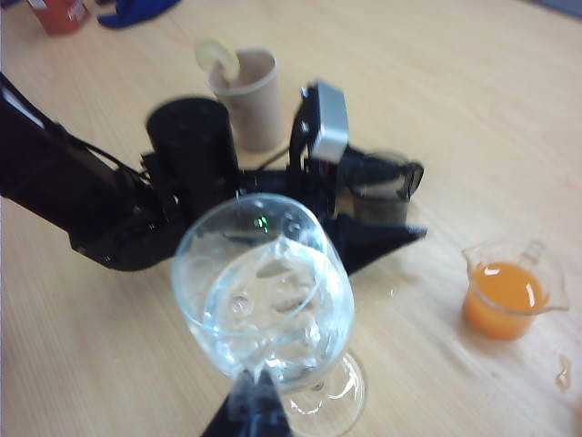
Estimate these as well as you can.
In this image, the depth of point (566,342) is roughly 31.2 cm.
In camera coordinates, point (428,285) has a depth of 35.7 cm.
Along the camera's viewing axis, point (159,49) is 67.4 cm out.
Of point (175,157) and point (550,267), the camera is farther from point (550,267).
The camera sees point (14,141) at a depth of 23.6 cm.
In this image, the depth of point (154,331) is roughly 37.9 cm.
